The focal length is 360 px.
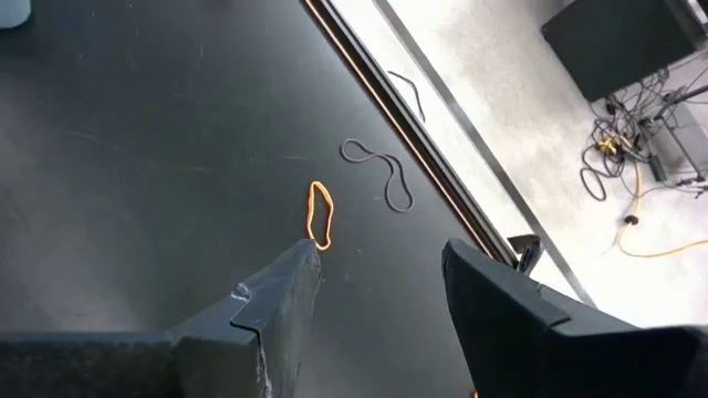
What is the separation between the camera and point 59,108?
0.34 m

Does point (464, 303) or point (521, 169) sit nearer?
point (464, 303)

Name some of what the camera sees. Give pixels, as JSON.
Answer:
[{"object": "orange band", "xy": [319, 213]}, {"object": "dark band", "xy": [385, 157]}]

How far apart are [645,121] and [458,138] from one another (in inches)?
69.12

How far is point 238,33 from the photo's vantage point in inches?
17.25

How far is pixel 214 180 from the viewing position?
14.86 inches

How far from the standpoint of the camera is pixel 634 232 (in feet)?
7.07

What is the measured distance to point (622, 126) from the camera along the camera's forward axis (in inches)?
95.50

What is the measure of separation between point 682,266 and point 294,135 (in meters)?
2.87

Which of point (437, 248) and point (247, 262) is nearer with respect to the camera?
point (247, 262)

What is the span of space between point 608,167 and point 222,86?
2.53 meters

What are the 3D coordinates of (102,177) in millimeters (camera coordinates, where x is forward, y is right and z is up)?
(335, -236, 20)

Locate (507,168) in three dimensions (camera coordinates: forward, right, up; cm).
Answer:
(184.8, 79.1, 15.3)

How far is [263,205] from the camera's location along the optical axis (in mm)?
393

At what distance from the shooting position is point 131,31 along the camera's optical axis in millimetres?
384

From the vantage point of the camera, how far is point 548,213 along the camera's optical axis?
188.1cm

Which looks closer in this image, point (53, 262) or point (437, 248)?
point (53, 262)

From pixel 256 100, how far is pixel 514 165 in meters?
1.75
